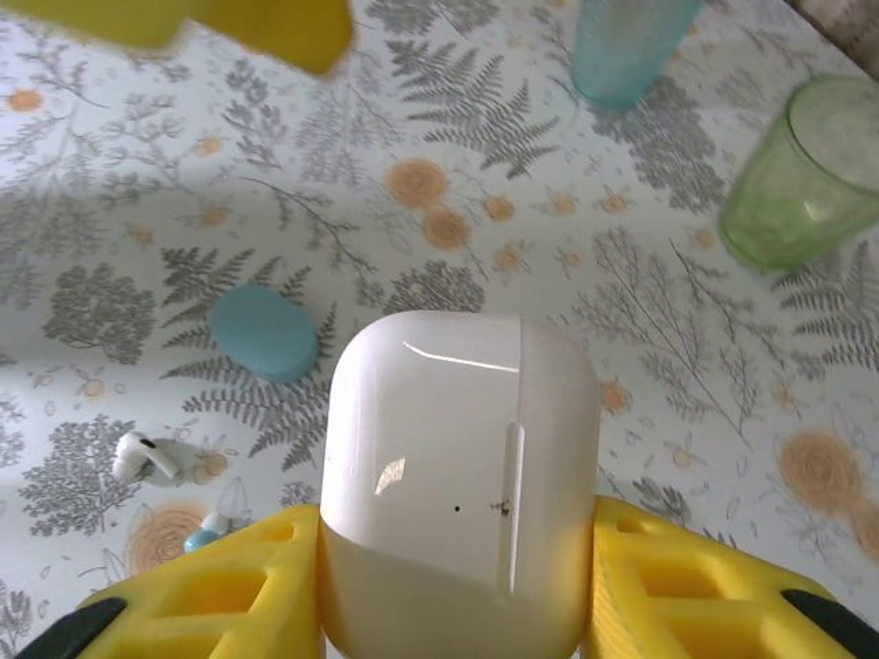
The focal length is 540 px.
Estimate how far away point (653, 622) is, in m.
0.06
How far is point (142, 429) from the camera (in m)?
0.28
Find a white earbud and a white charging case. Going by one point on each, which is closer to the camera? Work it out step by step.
White earbud: pixel (135, 449), depth ≈ 26.1 cm
White charging case: pixel (459, 493), depth ≈ 7.8 cm
Comparison: 7.8 < 26.1
Answer: white charging case
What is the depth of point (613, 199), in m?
0.36
